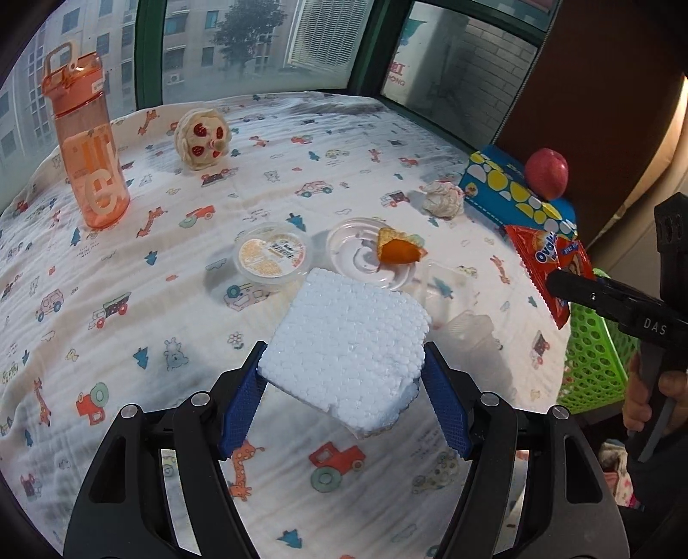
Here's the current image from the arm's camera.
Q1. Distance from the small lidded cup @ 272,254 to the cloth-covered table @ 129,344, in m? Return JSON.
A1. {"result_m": 0.156}

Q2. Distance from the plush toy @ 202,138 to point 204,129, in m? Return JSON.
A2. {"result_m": 0.013}

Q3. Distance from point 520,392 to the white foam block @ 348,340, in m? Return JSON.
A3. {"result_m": 0.237}

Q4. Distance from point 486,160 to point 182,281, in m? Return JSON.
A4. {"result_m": 0.457}

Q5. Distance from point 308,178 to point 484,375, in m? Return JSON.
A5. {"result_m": 0.331}

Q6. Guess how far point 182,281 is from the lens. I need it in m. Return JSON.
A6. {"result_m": 0.216}

